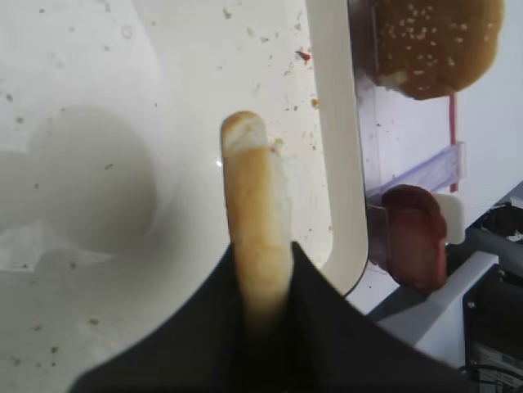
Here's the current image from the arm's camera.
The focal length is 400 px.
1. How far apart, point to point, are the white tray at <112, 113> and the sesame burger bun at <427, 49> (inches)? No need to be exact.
The distance from the white tray at <112, 113> to the sesame burger bun at <427, 49> is 7 inches.
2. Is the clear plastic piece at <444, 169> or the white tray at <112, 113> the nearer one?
Of the clear plastic piece at <444, 169> and the white tray at <112, 113>, the one in front from the camera's view is the white tray.
